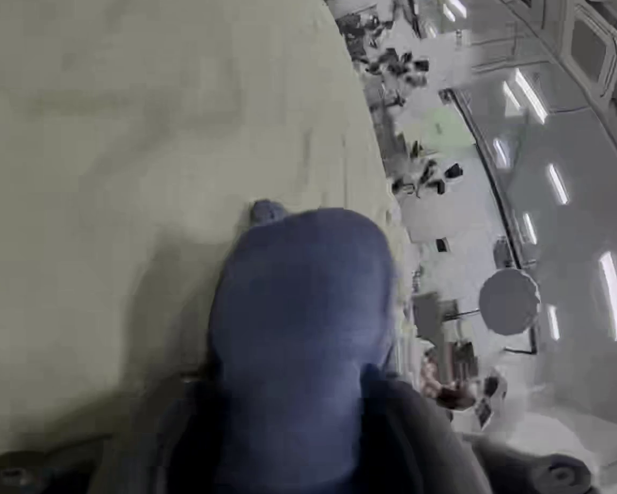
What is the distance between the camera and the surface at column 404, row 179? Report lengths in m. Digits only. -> 4.1
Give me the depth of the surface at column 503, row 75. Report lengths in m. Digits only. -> 5.6
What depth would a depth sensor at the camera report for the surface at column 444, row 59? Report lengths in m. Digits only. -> 5.6
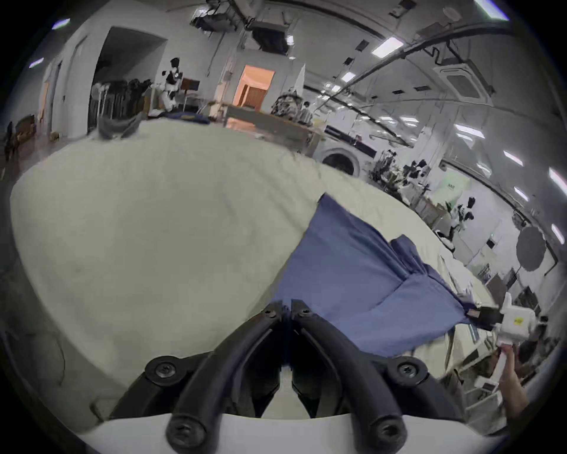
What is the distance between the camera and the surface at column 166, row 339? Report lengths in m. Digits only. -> 0.1
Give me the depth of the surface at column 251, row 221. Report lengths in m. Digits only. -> 0.3
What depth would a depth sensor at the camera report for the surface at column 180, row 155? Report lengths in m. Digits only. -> 0.4
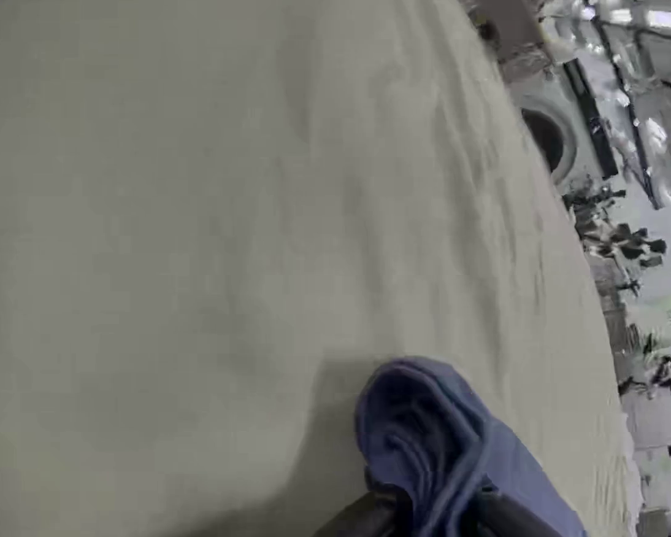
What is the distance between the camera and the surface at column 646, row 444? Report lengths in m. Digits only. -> 2.8
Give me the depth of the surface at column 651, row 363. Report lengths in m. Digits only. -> 2.8
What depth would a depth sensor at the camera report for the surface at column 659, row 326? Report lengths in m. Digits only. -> 3.5
